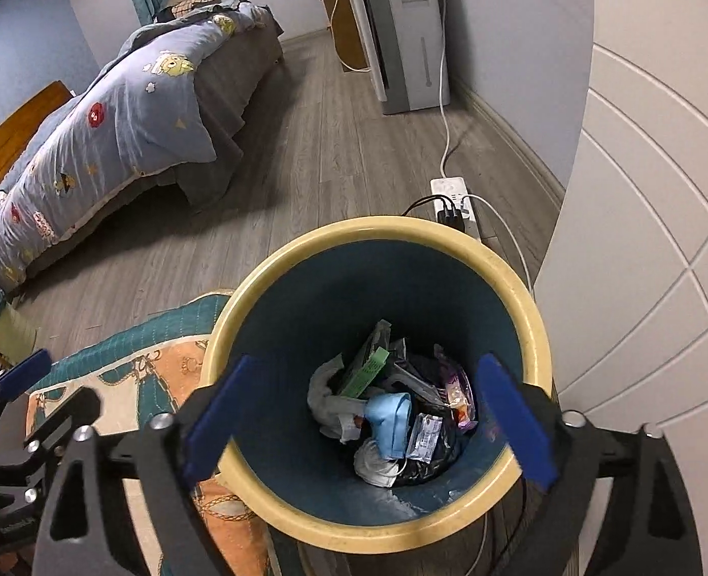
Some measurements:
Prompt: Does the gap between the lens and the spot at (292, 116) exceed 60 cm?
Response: Yes

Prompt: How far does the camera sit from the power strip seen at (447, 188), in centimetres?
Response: Maybe 61.2 cm.

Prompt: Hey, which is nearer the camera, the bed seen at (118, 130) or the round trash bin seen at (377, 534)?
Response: The round trash bin, by the look of it.

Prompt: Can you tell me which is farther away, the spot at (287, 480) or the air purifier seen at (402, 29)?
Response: I think the air purifier seen at (402, 29).

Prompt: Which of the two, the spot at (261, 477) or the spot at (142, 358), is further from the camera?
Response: It would be the spot at (142, 358).

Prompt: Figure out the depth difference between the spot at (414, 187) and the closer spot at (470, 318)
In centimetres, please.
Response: Around 40.3 cm, I think.

